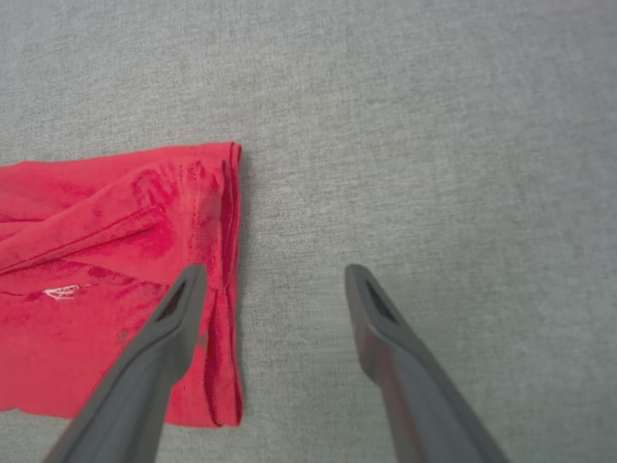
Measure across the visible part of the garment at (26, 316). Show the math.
True size ≈ 12.4 cm
Edges: (26, 162), (26, 412)
Size in pixels = 412 - 162 = 250 px
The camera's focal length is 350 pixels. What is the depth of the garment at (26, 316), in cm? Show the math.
Depth = focal length × true size / size in pixels = 350 × 12.4 / 250 = 17.4 cm
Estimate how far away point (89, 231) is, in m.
0.156
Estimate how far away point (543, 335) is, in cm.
12.9
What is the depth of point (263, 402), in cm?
14.7
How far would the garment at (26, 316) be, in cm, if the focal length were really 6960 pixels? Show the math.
Depth = focal length × true size / size in pixels = 6960 × 12.4 / 250 = 345.2 cm
